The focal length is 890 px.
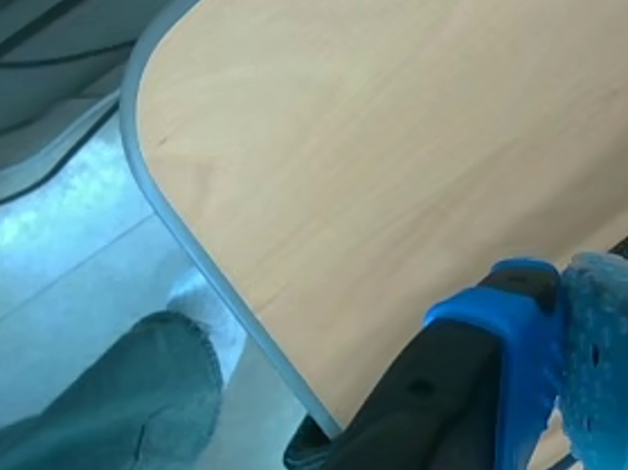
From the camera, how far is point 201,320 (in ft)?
3.59

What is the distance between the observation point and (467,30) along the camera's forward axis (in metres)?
0.33

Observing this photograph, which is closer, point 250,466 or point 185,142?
point 185,142

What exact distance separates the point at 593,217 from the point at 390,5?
114 mm

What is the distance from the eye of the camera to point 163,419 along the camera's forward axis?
3.089ft

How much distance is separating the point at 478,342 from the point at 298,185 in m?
0.26

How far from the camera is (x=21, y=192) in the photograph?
3.821 feet

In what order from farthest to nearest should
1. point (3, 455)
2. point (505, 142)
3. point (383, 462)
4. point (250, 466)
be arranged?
point (250, 466)
point (3, 455)
point (505, 142)
point (383, 462)

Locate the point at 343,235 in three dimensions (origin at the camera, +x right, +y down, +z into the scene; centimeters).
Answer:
(1.2, 0.0, 35.9)

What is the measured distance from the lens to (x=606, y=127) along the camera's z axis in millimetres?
335

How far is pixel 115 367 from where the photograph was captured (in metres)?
0.94

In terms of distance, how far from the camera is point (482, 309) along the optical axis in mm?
109

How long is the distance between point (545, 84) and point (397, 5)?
0.06 meters

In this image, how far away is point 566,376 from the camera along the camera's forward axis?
0.419 feet

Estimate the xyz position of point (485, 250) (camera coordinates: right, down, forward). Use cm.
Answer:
(6.9, 0.6, 35.3)

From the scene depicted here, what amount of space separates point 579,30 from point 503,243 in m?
0.09

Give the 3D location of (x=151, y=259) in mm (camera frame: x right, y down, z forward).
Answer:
(-198, 32, 1169)

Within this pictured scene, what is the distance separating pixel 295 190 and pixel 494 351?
10.18 inches

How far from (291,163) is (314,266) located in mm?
43

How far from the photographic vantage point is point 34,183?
1.16 meters

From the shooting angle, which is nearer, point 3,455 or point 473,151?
point 473,151

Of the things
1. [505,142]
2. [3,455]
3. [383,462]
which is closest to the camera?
[383,462]

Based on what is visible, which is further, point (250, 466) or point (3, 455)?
point (250, 466)
